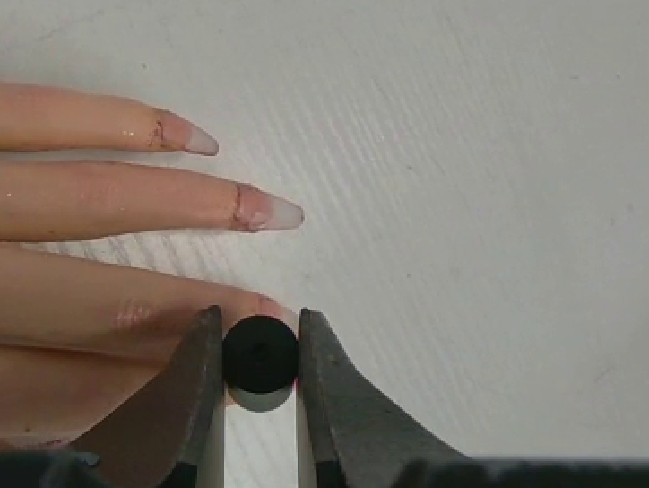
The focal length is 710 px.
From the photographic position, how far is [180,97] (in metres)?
0.175

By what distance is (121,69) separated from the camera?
16.7 centimetres

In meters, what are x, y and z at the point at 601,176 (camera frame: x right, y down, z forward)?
(0.099, -0.024, 0.259)

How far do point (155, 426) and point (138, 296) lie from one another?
0.060 meters

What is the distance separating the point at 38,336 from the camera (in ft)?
0.427

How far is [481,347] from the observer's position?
0.742 feet

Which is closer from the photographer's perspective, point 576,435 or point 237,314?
point 237,314

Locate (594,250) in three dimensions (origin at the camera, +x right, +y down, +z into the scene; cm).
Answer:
(9.5, 0.2, 25.6)

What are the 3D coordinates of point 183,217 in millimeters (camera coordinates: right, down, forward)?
(-31, -6, 155)

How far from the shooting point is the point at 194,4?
7.01 inches

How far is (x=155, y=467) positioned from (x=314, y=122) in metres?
0.138

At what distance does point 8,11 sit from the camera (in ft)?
0.504

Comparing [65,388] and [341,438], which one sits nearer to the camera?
[341,438]

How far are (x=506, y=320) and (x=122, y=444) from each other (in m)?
0.174

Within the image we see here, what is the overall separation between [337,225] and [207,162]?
0.139 feet

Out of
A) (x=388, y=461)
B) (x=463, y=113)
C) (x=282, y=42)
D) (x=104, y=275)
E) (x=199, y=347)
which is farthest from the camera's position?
(x=463, y=113)

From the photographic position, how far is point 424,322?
8.42 inches

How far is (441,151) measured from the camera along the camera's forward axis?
22.0 cm

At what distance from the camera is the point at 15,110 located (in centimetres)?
13.0

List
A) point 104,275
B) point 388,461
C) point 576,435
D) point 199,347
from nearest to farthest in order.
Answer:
point 388,461 → point 199,347 → point 104,275 → point 576,435

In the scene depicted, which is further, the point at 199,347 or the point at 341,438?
the point at 199,347

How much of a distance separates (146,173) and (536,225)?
143mm
